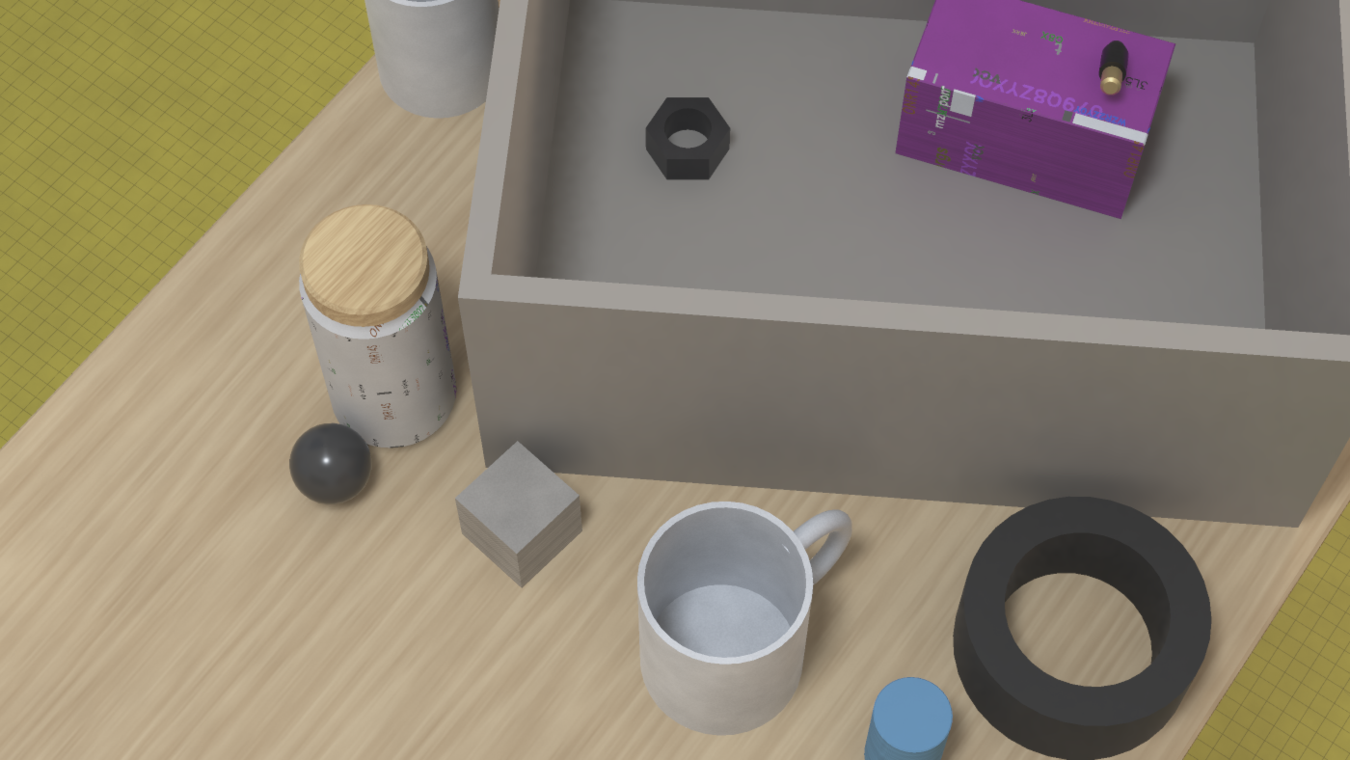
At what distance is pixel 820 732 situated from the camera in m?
1.107

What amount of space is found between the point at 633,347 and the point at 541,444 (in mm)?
114

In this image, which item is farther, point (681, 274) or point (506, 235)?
point (681, 274)

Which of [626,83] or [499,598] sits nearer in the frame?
[499,598]

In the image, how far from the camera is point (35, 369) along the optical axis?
2249 mm

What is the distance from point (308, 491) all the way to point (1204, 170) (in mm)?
498

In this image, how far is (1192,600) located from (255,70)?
1.539m

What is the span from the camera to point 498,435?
3.732ft

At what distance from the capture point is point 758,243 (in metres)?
1.227

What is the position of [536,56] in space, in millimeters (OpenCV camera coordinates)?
(-67, -157, 1148)

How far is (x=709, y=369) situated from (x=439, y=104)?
28.0 centimetres

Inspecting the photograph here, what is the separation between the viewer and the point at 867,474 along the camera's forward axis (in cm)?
114.2

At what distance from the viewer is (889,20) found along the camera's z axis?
50.92 inches

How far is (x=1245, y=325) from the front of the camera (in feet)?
3.953

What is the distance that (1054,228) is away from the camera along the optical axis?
48.50 inches

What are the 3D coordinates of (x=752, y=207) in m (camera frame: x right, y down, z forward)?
(0.041, -0.090, 1.238)
